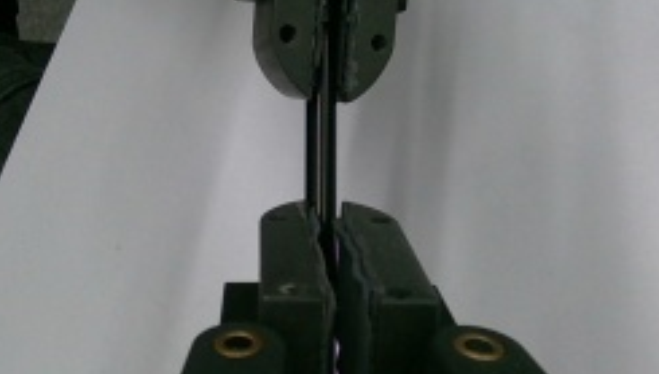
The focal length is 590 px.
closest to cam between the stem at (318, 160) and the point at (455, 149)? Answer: the stem at (318, 160)
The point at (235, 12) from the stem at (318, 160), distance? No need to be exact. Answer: 16 centimeters
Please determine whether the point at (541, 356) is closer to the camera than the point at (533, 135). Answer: yes
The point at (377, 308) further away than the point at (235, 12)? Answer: no
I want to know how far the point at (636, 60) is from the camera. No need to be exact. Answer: 25 centimeters
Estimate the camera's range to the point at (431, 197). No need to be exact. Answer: 20 centimeters
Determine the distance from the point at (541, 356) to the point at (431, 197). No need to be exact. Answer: 6 centimeters
